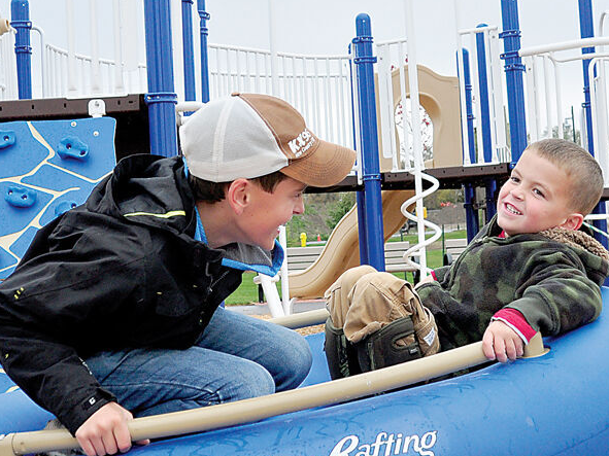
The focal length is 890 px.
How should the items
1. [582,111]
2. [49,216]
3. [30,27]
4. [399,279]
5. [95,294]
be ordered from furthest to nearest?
1. [582,111]
2. [30,27]
3. [49,216]
4. [399,279]
5. [95,294]

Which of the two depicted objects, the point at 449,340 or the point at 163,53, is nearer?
the point at 449,340

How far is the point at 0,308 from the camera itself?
1.57 metres

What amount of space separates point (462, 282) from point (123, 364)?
3.32 ft

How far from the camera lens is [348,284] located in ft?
7.50

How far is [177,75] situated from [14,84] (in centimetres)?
199

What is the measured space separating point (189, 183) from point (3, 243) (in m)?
2.41

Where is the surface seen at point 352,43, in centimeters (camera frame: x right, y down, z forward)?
(40, -154, 737)

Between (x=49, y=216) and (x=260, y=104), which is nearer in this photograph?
(x=260, y=104)

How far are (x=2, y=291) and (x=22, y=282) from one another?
37 mm

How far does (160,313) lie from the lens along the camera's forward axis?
172 centimetres

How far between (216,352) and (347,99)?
7.29 meters

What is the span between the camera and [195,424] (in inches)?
62.1

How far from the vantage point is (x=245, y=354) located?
2112mm

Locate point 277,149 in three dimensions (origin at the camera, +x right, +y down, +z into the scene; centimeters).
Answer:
(-5, -16, 177)

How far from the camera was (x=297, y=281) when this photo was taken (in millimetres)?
11394

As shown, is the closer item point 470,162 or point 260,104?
point 260,104

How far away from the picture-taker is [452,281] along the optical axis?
2.46 m

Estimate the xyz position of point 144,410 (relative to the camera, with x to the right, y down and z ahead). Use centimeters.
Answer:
(-33, 37, 182)

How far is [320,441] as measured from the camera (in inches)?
63.7

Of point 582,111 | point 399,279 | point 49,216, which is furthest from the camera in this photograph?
point 582,111

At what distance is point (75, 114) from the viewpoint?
4.35 meters

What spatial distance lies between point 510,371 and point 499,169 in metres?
5.30
